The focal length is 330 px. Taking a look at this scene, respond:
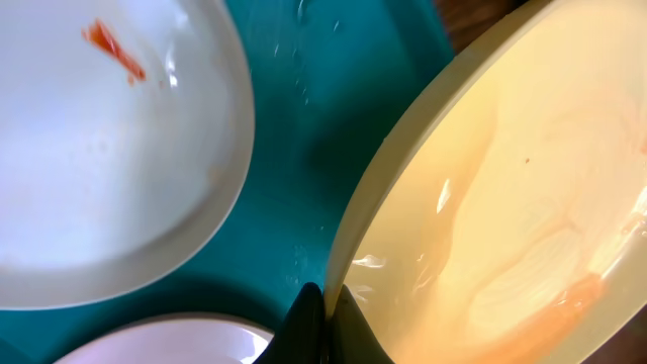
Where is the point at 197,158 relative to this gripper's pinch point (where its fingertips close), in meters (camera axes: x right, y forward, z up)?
(-0.061, 0.065, 0.046)

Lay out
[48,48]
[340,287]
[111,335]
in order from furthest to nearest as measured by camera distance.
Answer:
[111,335]
[48,48]
[340,287]

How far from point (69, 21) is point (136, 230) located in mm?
97

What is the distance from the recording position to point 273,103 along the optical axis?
17.3cm

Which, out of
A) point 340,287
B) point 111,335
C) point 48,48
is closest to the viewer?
point 340,287

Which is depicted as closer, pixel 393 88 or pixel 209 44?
pixel 209 44

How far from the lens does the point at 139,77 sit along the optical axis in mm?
147

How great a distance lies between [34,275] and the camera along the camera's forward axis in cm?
15.9

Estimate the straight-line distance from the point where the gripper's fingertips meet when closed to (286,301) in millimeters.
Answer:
124

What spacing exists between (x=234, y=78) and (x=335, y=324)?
117 mm

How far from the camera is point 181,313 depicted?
0.191 metres

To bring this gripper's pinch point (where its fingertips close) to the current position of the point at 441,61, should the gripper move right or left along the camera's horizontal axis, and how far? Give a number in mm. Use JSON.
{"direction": "right", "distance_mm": 65}

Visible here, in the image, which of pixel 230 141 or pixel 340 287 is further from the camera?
pixel 230 141

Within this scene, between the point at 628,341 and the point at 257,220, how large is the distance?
0.339 meters

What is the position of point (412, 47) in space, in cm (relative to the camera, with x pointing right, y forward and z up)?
(4.8, 17.6, 7.3)

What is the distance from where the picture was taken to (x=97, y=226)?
0.536 feet

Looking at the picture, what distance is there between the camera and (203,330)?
0.185 meters

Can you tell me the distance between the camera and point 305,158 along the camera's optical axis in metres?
0.185

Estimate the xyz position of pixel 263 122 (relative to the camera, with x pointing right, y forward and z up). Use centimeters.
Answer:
(-3.2, 17.5, 3.2)

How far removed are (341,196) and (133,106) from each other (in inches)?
4.58

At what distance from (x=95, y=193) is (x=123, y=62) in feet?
0.213

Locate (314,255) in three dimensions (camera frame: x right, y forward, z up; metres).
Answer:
(-0.006, 0.204, -0.045)

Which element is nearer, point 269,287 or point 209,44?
point 209,44

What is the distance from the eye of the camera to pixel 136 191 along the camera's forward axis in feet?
0.532

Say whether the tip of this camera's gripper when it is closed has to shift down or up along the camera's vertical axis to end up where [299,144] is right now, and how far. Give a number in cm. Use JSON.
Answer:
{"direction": "up", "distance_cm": 5.5}

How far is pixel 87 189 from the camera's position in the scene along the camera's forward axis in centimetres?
15.8

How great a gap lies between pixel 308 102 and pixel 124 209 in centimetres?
10.8
